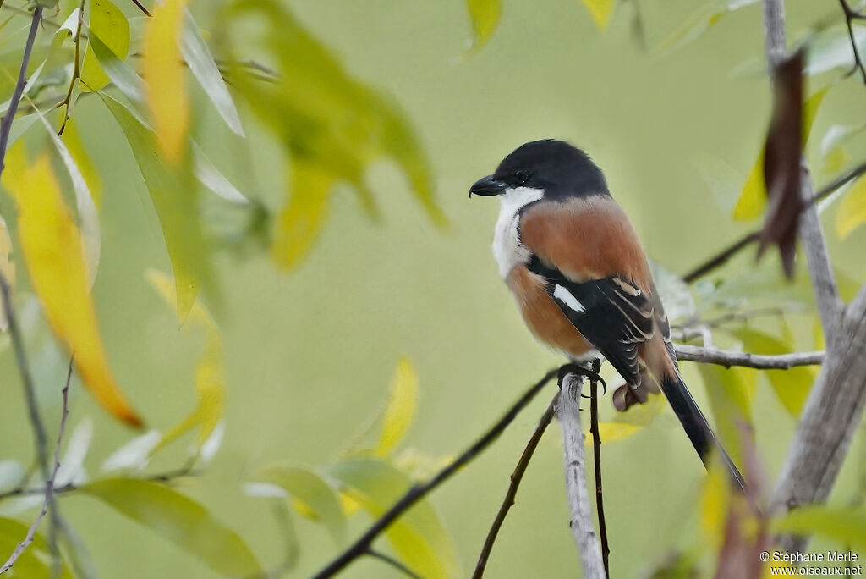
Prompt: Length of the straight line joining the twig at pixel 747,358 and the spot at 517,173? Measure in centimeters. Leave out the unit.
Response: 37.5

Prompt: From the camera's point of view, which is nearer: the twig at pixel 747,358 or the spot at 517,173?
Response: twig at pixel 747,358

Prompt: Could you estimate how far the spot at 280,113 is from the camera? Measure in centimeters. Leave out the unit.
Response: 51.5

